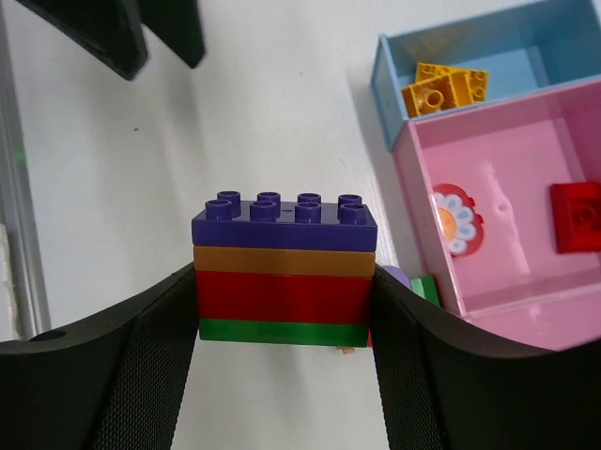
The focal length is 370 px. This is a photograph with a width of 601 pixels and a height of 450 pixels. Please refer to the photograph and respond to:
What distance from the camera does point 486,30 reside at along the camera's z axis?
1.018 feet

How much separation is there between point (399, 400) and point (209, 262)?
0.074 meters

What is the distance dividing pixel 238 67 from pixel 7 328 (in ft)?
1.121

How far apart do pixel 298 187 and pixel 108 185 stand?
19.1 cm

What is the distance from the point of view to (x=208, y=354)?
1.111ft

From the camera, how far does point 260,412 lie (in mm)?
329

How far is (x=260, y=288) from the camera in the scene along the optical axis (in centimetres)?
13.1

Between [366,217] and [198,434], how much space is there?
30.0cm

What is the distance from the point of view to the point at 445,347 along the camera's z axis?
0.070 metres

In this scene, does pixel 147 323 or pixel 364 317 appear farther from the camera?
pixel 364 317

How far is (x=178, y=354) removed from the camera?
0.117m

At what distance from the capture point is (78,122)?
0.377 meters

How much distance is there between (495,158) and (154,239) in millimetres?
332

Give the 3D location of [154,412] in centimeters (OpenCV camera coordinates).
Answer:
(-3.9, 4.9, 9.8)

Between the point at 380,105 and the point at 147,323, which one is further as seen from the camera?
the point at 380,105

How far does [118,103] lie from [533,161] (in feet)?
1.350

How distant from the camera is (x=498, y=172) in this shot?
33.9 centimetres

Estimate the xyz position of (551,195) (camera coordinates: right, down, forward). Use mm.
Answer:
(228, -32, 330)

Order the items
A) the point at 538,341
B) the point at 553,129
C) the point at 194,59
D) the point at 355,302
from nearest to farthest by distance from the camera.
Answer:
the point at 355,302
the point at 194,59
the point at 538,341
the point at 553,129

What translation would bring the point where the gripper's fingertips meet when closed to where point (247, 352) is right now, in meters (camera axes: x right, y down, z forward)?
(-0.043, 0.096, 0.187)

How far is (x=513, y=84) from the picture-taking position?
1.141 feet

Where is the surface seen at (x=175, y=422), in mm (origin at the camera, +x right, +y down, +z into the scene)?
(-40, 61, 116)

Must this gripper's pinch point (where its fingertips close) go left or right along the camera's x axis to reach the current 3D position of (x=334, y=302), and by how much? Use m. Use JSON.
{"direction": "right", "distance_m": 0.018}

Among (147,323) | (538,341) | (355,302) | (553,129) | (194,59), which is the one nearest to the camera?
(147,323)

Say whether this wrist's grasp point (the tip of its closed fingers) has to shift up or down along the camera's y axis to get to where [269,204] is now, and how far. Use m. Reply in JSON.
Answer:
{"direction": "up", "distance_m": 0.026}

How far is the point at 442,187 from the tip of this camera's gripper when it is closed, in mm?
210
